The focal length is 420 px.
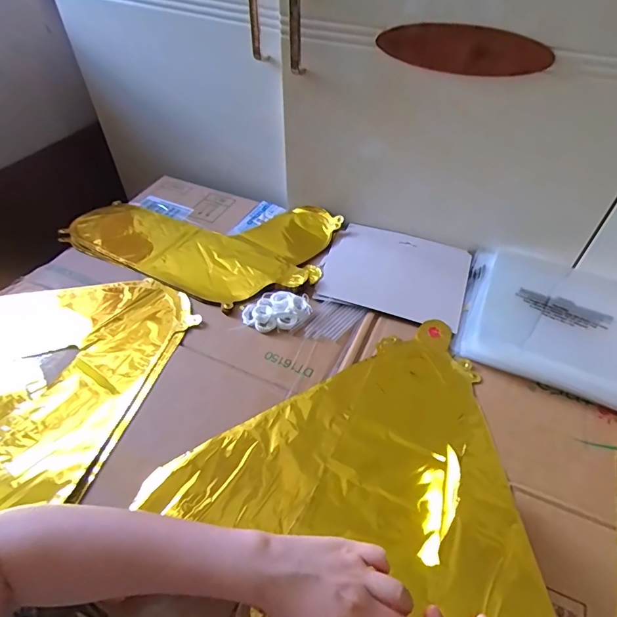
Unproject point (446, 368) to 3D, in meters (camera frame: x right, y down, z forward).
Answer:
(0.168, 0.073, 0.512)

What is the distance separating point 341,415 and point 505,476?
0.176 meters

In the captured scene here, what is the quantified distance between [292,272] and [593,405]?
408 millimetres

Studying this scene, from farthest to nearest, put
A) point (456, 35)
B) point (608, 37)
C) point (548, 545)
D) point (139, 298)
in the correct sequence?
point (608, 37) > point (139, 298) > point (456, 35) > point (548, 545)

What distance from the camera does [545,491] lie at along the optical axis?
1.364 feet

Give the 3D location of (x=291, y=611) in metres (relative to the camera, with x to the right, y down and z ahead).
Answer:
(-0.012, 0.225, 0.312)

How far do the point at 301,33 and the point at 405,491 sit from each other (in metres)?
0.562

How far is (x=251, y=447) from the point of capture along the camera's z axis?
440mm

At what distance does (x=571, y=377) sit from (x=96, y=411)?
0.554 m

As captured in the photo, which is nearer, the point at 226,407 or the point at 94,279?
the point at 226,407

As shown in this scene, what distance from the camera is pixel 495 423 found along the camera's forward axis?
1.534 ft

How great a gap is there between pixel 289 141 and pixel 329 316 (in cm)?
29.9

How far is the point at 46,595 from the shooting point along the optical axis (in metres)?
0.307

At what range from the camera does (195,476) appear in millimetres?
418

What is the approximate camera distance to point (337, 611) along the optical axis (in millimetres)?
314

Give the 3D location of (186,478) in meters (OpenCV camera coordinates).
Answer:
(-0.123, 0.171, 0.421)

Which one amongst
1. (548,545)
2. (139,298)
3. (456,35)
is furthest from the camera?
(139,298)

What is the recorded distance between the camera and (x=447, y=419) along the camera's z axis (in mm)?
467

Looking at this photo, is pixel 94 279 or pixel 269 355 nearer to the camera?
pixel 269 355

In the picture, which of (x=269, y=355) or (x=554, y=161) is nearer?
(x=269, y=355)

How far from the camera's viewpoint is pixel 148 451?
0.441 m

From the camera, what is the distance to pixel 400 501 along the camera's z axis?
16.18 inches

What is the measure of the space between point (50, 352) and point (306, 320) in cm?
32.4
